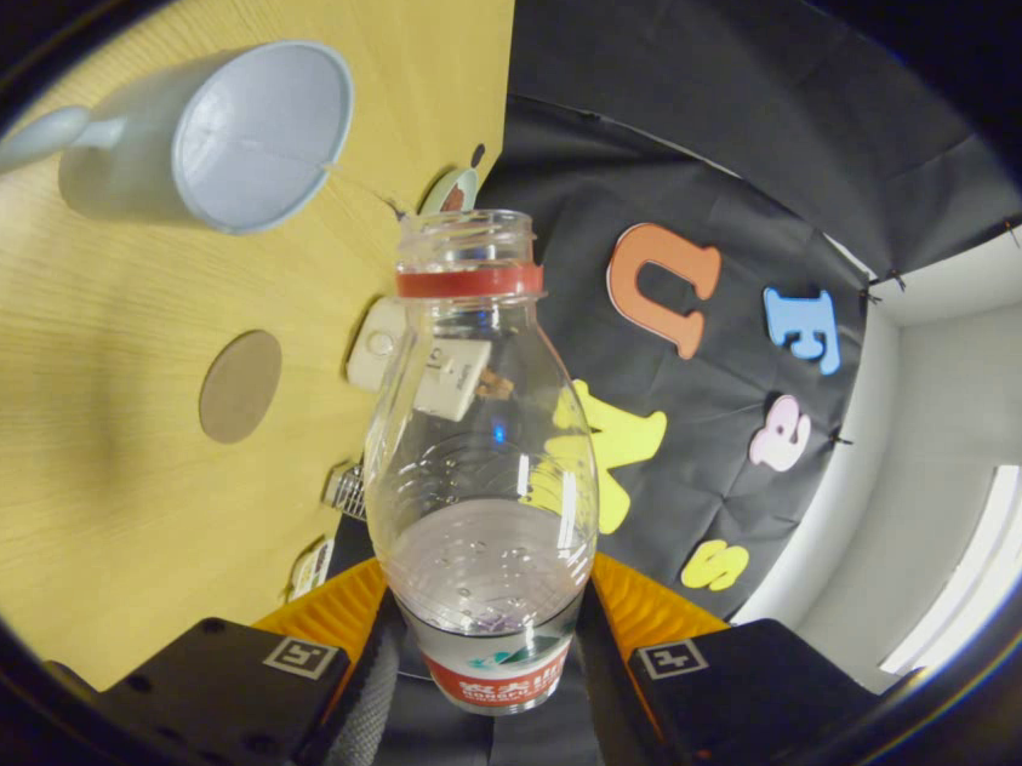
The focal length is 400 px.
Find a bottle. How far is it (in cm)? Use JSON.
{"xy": [481, 470], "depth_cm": 8.4}
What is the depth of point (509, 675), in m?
0.096
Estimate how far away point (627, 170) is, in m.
0.794
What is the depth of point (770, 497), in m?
0.969
